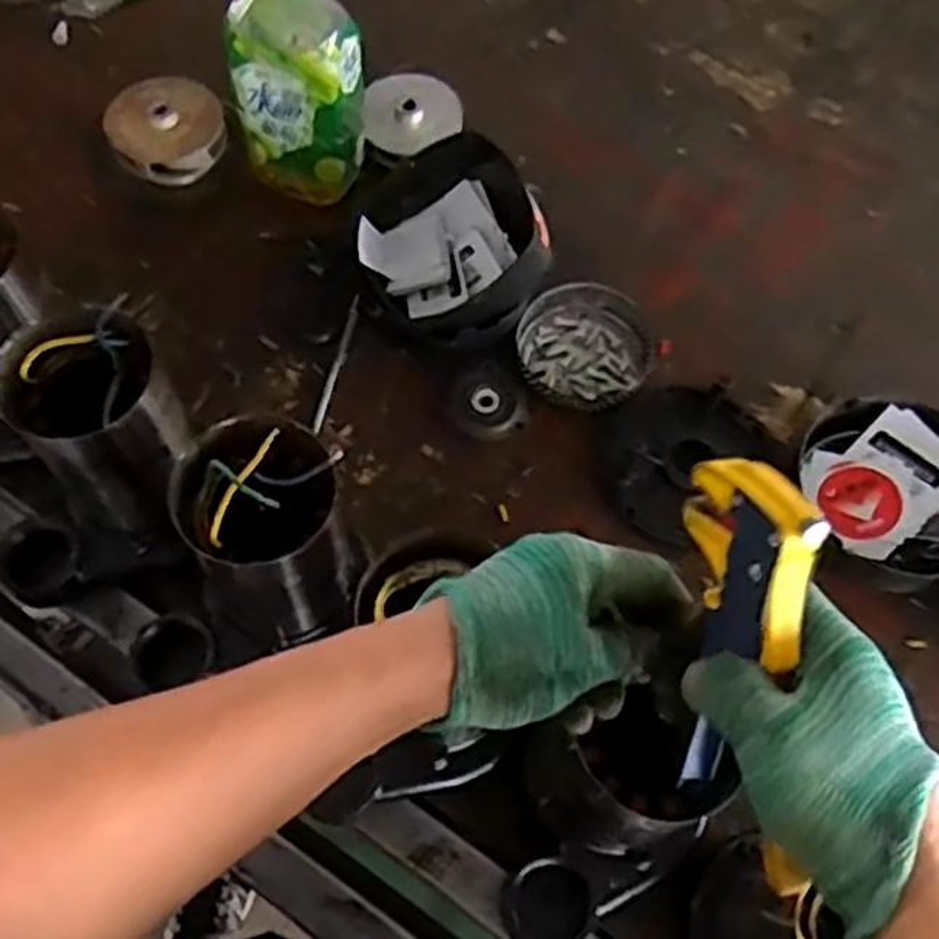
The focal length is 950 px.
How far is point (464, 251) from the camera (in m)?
0.689
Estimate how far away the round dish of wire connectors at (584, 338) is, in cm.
75.4
